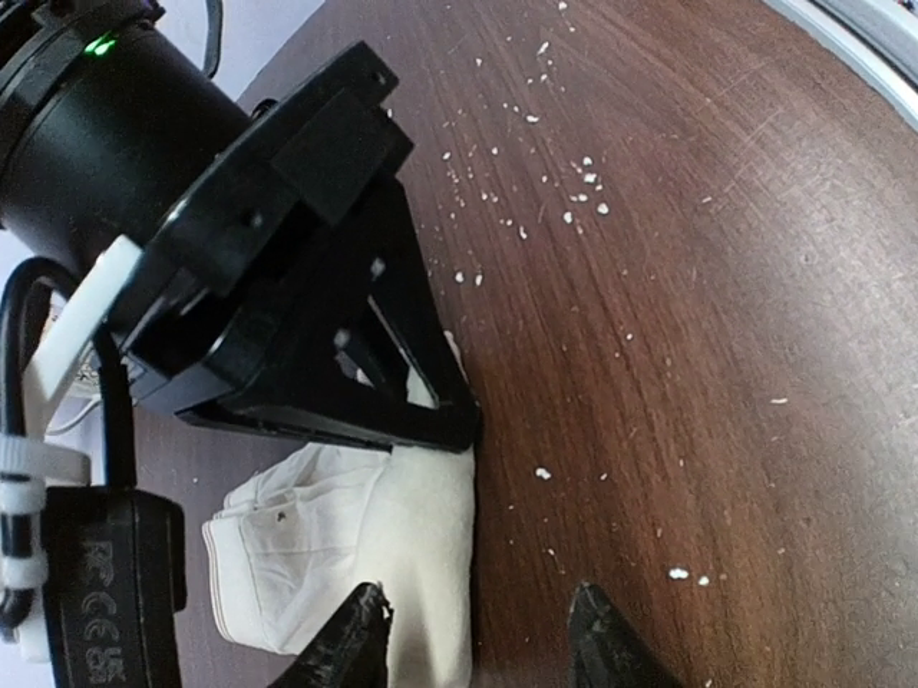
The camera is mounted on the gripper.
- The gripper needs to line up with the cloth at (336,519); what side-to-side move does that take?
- From here, 5.1 cm to the left.
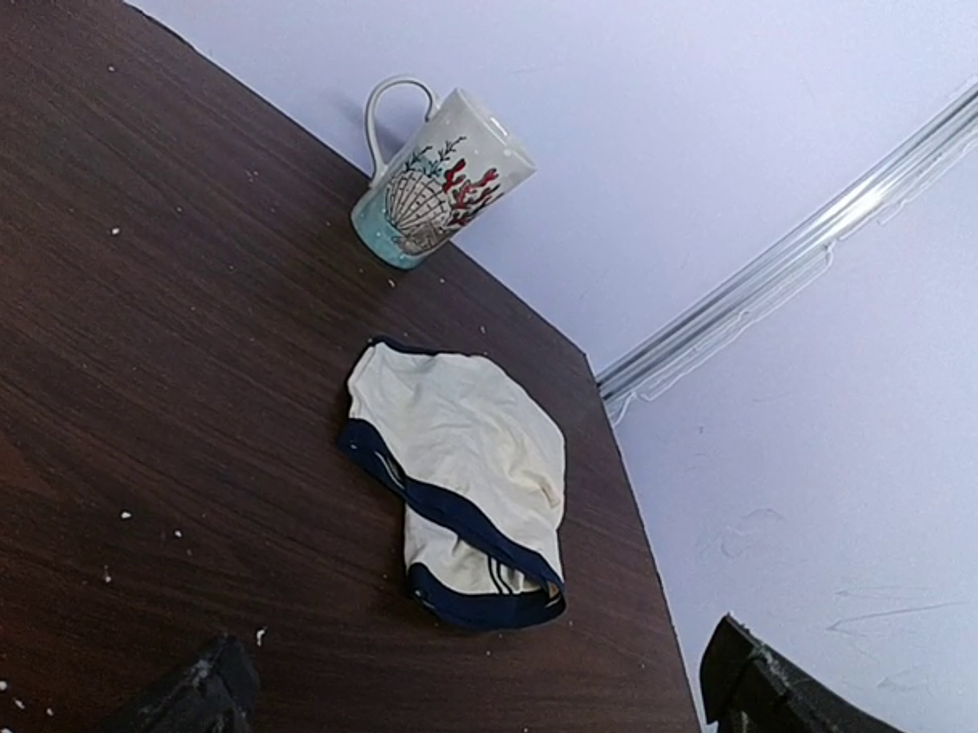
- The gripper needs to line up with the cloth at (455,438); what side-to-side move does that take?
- From here, 1.2 cm to the left.
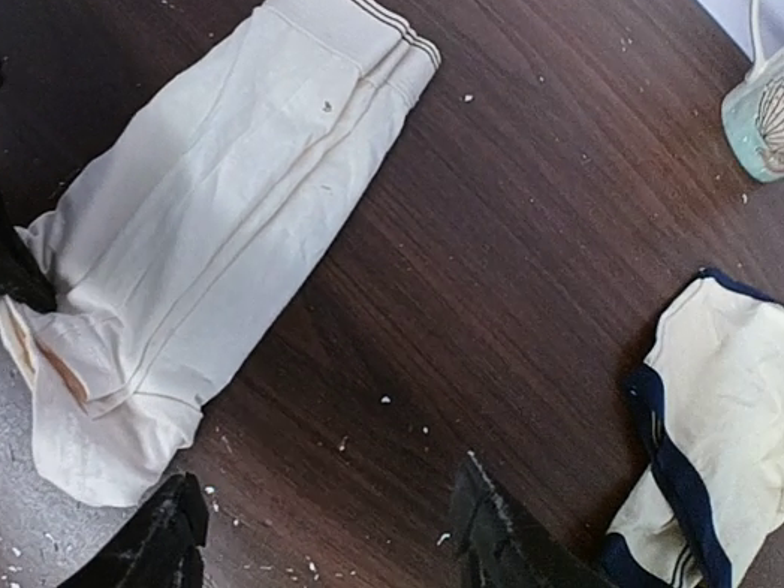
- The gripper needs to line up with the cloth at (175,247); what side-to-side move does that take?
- From here, 5.6 cm to the left.
